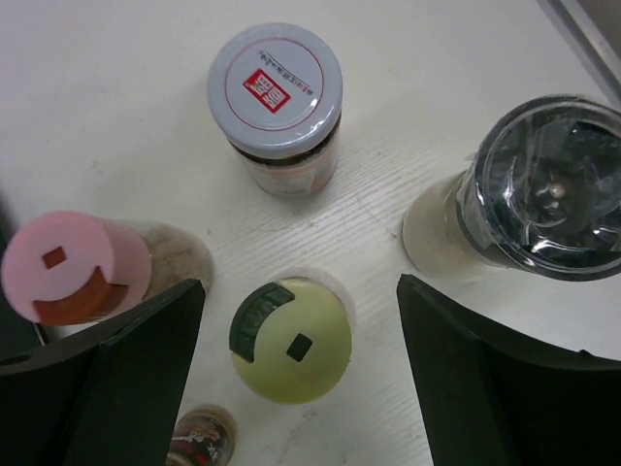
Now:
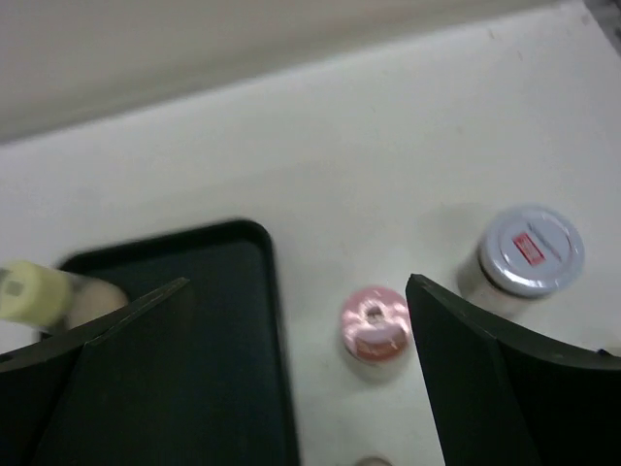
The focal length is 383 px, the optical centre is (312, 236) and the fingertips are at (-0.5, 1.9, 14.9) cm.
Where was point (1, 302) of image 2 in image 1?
out of view
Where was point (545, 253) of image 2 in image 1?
[290, 90]
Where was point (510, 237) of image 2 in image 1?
[243, 83]
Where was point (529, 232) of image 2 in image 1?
[264, 66]
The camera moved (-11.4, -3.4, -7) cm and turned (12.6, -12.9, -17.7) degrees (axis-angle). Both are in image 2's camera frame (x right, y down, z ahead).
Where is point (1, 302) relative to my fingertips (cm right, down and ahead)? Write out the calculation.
In image 1: out of view, so can't triangulate
Depth ≈ 28.3 cm
Right of the camera ≈ -23.3 cm
Down from the camera ≈ 5.0 cm
From the fingertips = (right, down, depth) - fingertips = (-23.3, 5.0, 28.3) - (-0.5, 1.9, 14.9) = (-22.8, 3.1, 13.4) cm
Between the fingers? no
